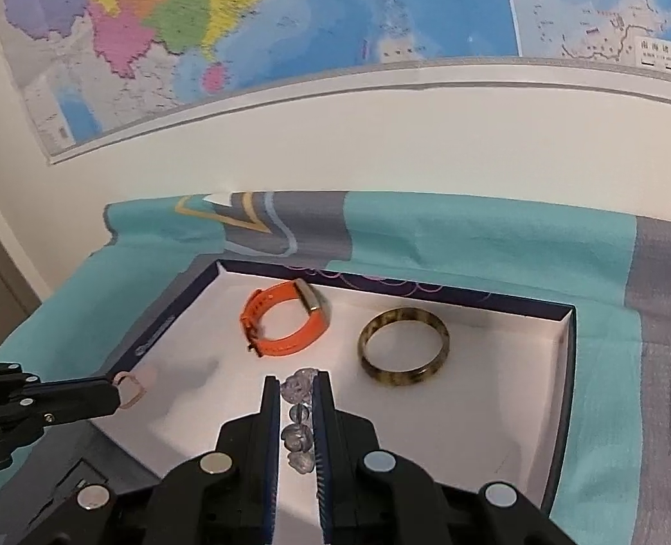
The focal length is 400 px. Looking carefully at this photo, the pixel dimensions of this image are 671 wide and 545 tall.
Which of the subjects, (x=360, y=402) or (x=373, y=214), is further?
(x=373, y=214)

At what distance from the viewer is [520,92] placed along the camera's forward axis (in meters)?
0.24

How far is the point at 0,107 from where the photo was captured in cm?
57.8

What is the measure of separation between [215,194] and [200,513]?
425 millimetres

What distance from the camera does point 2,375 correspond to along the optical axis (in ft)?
0.53

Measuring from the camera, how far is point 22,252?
110.8 cm

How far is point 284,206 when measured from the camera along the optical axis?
0.39 m

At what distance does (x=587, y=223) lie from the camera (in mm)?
259

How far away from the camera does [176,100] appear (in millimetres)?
386

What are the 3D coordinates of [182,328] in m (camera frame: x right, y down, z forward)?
(-0.130, 0.047, 0.316)

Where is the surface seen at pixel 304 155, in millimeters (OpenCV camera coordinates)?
(-28, -112, 364)

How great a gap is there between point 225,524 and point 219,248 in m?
0.42

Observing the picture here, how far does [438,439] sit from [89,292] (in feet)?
1.46

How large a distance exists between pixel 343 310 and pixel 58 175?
0.68 meters

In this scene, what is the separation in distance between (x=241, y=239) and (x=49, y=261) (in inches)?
37.20

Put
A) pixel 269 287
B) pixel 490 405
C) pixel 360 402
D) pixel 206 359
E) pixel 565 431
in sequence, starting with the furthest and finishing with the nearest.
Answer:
pixel 269 287
pixel 206 359
pixel 360 402
pixel 490 405
pixel 565 431

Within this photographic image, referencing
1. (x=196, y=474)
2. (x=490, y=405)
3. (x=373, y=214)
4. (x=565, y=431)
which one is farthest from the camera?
(x=373, y=214)

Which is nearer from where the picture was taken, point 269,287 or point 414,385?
point 414,385

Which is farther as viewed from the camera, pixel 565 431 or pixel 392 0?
pixel 392 0

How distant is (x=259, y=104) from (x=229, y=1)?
107 mm

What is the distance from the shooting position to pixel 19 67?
0.46 meters

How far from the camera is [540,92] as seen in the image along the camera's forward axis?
23.4cm

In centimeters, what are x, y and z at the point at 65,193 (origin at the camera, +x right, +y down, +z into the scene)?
(-54.4, -16.9, 65.7)
